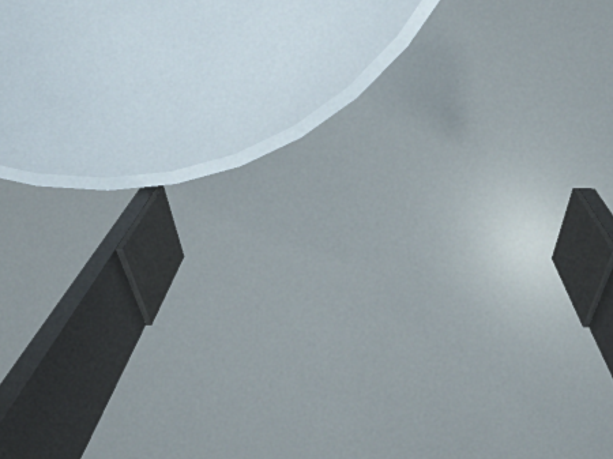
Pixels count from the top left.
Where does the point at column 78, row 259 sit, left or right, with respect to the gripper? Left, I think.
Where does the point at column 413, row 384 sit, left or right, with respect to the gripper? Right, I think.
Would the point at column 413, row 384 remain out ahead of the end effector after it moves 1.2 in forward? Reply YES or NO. NO
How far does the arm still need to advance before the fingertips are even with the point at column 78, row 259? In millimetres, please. Still 28 mm.
